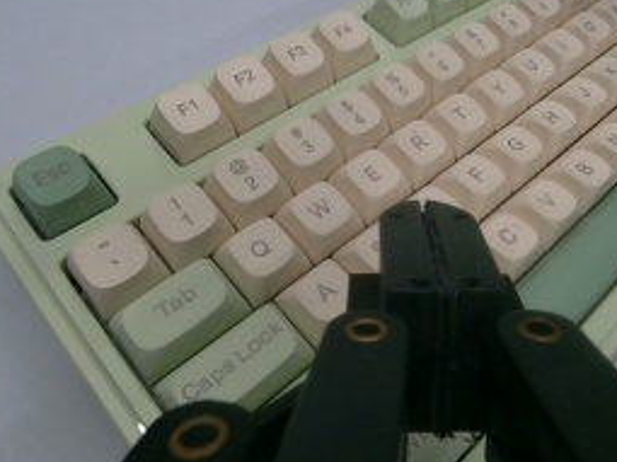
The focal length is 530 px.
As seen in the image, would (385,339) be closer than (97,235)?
Yes

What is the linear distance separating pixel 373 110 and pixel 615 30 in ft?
0.36

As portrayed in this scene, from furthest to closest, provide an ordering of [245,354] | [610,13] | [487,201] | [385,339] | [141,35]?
1. [141,35]
2. [610,13]
3. [487,201]
4. [245,354]
5. [385,339]

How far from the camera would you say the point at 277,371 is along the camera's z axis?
0.12 metres

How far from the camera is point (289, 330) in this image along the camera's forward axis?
121 mm

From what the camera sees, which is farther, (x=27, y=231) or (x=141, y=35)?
(x=141, y=35)

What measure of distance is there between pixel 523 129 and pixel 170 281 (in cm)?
11.3

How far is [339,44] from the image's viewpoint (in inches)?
6.49

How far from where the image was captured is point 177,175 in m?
0.15

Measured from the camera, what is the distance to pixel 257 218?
0.14 metres

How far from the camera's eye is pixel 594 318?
12.9 centimetres

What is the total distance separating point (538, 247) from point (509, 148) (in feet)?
0.11

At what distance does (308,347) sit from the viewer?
4.78 inches

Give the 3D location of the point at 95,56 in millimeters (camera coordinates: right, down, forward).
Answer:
(-84, -69, 217)

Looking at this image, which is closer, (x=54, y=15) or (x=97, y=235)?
(x=97, y=235)

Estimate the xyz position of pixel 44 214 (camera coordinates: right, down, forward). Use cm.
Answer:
(-6.2, -0.4, 13.3)

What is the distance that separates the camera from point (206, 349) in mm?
121

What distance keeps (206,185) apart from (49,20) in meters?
0.14

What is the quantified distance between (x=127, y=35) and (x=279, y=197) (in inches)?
5.06

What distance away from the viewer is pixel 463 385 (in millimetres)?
72

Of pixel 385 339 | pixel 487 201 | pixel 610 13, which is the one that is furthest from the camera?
pixel 610 13

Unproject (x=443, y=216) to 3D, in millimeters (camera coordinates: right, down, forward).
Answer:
(23, -2, 86)

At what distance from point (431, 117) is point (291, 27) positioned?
0.326 ft
